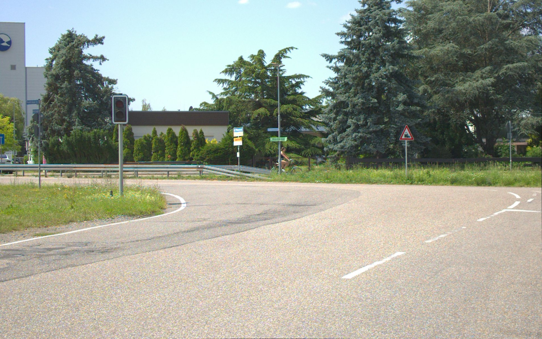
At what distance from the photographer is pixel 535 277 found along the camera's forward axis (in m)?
11.6

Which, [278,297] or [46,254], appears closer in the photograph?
[278,297]

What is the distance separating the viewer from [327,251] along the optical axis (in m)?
14.0

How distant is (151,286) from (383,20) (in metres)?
57.0

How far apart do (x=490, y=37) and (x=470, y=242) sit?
56256 mm

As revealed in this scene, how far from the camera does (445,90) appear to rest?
71.1 m

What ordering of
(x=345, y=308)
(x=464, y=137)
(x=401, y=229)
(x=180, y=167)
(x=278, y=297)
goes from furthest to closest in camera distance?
(x=464, y=137) → (x=180, y=167) → (x=401, y=229) → (x=278, y=297) → (x=345, y=308)

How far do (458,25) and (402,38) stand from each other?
7881mm

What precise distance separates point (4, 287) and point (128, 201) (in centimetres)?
1243

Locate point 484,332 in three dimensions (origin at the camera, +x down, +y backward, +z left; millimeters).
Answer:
(1402, -8225, -1828)

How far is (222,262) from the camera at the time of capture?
41.0 ft

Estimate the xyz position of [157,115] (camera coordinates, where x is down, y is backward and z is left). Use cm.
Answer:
(-373, -7241, 838)

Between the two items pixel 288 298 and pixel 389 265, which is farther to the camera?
pixel 389 265

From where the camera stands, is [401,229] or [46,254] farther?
[401,229]

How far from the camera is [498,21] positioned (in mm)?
68933

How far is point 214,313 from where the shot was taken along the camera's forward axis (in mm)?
8773

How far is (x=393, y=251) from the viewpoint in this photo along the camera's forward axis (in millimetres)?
13974

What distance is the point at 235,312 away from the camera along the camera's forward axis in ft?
29.0

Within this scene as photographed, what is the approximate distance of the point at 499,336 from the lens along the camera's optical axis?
804 centimetres

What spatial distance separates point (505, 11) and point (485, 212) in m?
49.2

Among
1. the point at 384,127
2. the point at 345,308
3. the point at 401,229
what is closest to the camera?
the point at 345,308

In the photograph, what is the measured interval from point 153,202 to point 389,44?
4484 centimetres

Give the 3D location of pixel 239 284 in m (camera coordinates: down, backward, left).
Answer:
(1.29, -10.59, 0.32)
